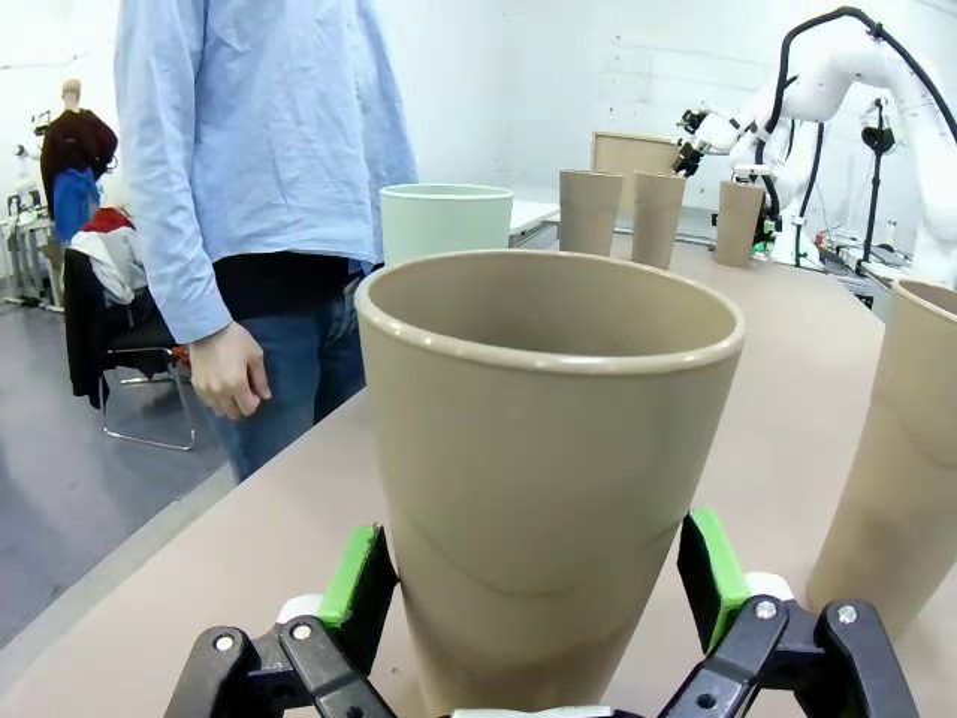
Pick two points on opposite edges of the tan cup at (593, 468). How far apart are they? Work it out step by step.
Actual size ≈ 6.0 cm
Edges: (388, 497), (708, 452)
Apparent size = √((708 - 388)² + (497 - 452)²) = 323 px
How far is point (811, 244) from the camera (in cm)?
185.9
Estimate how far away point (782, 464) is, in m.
0.34
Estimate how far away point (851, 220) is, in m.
2.73
